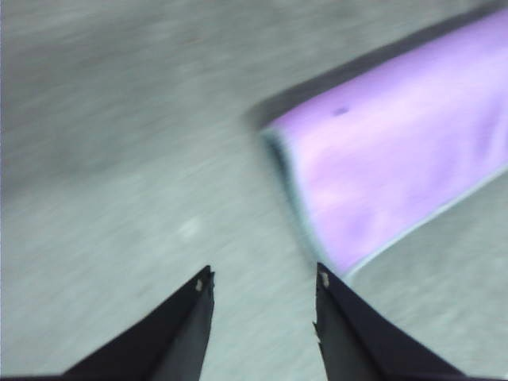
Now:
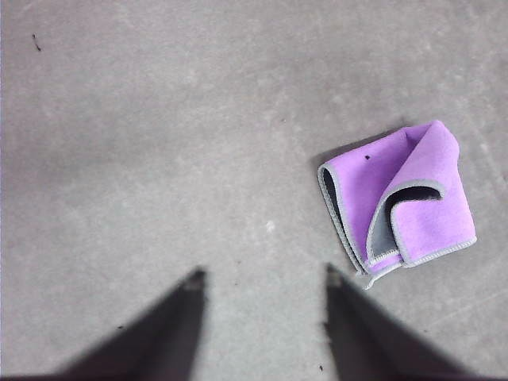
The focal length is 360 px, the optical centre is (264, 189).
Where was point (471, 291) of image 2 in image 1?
[448, 264]
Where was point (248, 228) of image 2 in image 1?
[150, 241]
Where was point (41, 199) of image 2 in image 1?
out of view
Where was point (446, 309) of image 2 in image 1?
[420, 290]
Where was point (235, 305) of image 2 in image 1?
hidden
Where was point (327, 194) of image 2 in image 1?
[276, 168]
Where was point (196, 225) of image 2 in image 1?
[52, 250]
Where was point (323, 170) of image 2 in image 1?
[269, 133]
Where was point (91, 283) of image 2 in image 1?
out of view
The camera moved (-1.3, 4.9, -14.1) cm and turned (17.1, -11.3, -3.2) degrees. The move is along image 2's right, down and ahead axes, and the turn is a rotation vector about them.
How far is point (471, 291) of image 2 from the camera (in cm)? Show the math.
In image 1: (448, 264)
Lens distortion: small
With the camera's turn undone = (448, 264) rotated by (-17.1, 11.3, 3.2) degrees = (575, 426)
Disparity in y = 426 - 291 = 135 px
Pixels from centre = 426 - 189 = 237 px
Depth = (focal length · move down - pixels from centre · move ahead) / disparity = (360 · 4.9 - 237 · (-14.1)) / 135 = (1764 - (-3341.7)) / 135 = 5105.7 / 135 = 37.8 cm
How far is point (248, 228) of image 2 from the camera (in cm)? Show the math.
In image 1: (150, 241)
Lens distortion: small
With the camera's turn undone = (150, 241) rotated by (-17.1, 11.3, 3.2) degrees = (212, 349)
Disparity in y = 349 - 228 = 121 px
Pixels from centre = 349 - 189 = 160 px
Depth = (focal length · move down - pixels from centre · move ahead) / disparity = (360 · 4.9 - 160 · (-14.1)) / 121 = (1764 - (-2256)) / 121 = 4020 / 121 = 33.2 cm
